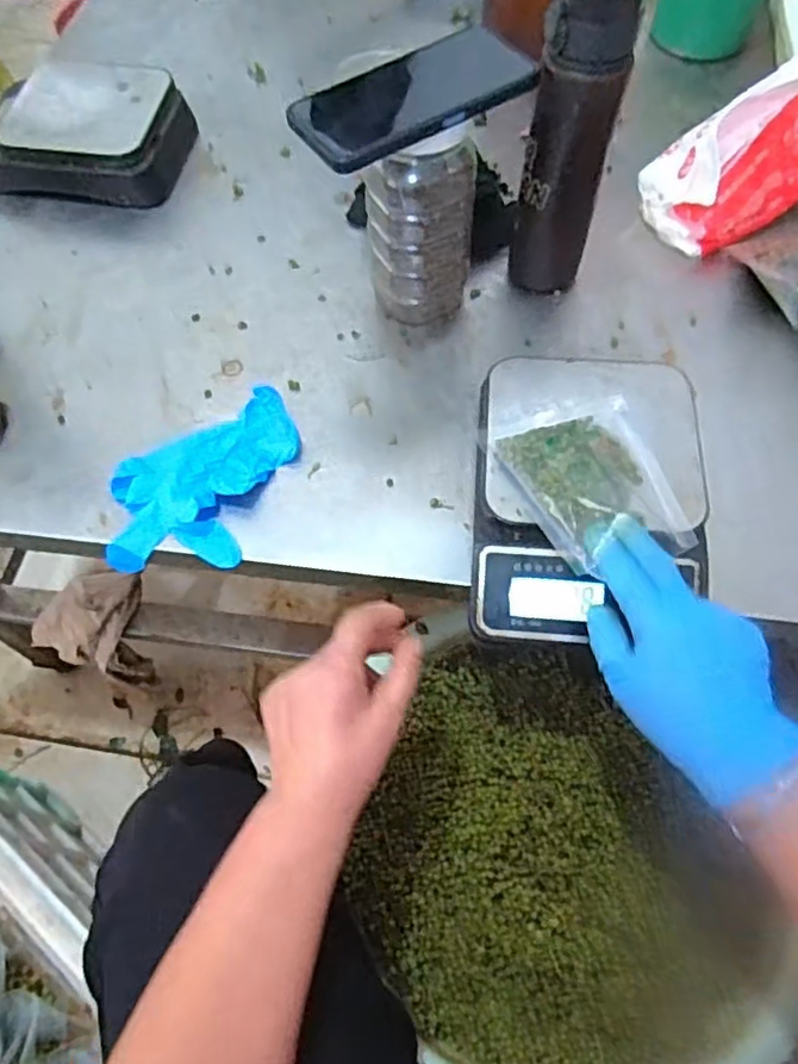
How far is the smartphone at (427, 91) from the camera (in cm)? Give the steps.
Edges: (308, 146), (518, 51)
Real size across the view ≈ 15.8 cm
Size in the image = √((518 − 308)² + (146 − 51)²) = 230 px
Focal length ≈ 700 px
Depth = focal length × real size / size in the image = 700 × 15.8 / 230 = 48.1 cm
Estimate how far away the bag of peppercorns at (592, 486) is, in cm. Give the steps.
Edges: (509, 424), (597, 575)
Real size across the view ≈ 11.2 cm
Size in the image = √((597 − 509)² + (575 − 424)²) = 175 px
Depth = focal length × real size / size in the image = 700 × 11.2 / 175 = 44.8 cm
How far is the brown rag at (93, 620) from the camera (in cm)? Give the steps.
Edges: (32, 624), (155, 680)
Real size across the view ≈ 15.3 cm
Size in the image = √((155 − 32)² + (680 − 624)²) = 135 px
Depth = focal length × real size / size in the image = 700 × 15.3 / 135 = 79.3 cm
